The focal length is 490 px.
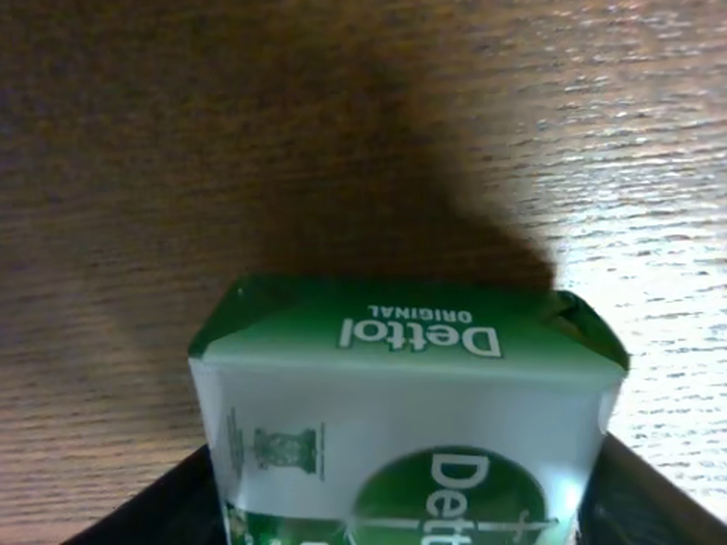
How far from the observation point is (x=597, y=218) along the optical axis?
0.076 meters

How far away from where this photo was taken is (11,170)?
0.077 metres

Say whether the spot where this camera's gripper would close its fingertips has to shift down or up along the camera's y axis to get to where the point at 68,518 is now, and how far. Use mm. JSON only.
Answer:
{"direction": "down", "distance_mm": 19}

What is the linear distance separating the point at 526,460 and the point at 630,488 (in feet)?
0.060

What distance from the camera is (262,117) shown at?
0.235ft

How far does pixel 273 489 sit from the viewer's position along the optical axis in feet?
0.220

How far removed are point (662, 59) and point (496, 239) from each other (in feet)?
0.113

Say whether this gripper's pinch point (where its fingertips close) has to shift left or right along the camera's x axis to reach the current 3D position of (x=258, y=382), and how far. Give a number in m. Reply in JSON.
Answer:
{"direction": "left", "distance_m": 0.020}

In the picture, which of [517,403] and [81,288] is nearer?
[517,403]

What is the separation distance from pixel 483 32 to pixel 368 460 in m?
0.059

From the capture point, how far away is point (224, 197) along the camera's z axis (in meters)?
0.077

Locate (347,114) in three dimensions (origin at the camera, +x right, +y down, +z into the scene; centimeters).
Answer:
(-0.2, -2.3, 7.1)

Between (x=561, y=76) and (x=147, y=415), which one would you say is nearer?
(x=561, y=76)

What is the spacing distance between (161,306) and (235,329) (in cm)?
2.9

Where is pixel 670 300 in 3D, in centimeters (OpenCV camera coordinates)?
(5.4, 0.5, 8.2)

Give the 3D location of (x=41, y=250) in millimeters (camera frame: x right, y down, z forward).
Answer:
(-52, -4, 83)

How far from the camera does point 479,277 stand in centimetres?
8.1

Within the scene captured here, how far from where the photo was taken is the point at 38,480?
0.107 m

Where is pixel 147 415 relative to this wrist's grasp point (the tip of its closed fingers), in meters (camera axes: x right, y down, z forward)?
(-0.049, -0.007, 0.003)

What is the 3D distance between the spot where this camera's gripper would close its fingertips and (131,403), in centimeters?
5.2

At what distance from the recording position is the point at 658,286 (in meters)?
0.081

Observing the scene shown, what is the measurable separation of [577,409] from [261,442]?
40 mm

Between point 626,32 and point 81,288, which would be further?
point 81,288

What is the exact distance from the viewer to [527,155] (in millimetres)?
72

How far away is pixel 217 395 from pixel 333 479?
0.062 feet
